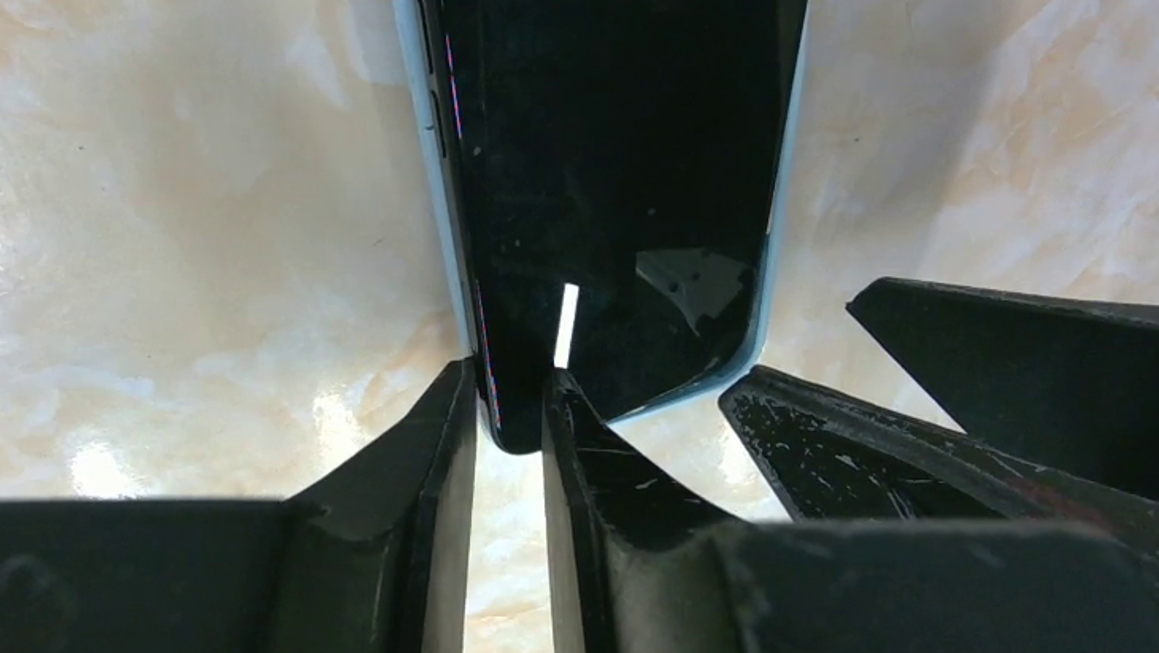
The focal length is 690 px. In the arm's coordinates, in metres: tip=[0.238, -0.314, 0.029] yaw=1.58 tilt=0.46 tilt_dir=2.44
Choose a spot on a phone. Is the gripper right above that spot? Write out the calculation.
Phone: at (604, 40)
Going straight down, the gripper lands at: (501, 377)
Error right in the picture ~ 0.022 m
Error up in the picture ~ 0.070 m
Picture right, in the arm's axes = (cos(yaw), sin(yaw)) = (cos(1.58), sin(1.58)) = (-0.009, 1.000)
Picture up, in the arm's axes = (-sin(yaw), cos(yaw)) = (-1.000, -0.009)
Move = error right * picture right + error up * picture up = 0.022 * (-0.009, 1.000) + 0.070 * (-1.000, -0.009) = (-0.070, 0.021) m
New position = tip + move = (0.238, -0.314) + (-0.070, 0.021) = (0.168, -0.293) m
Length of the move = sqrt((-0.070)**2 + 0.021**2) = 0.073 m
Lined up (within 0.02 m)? 0.073 >= 0.02, so no
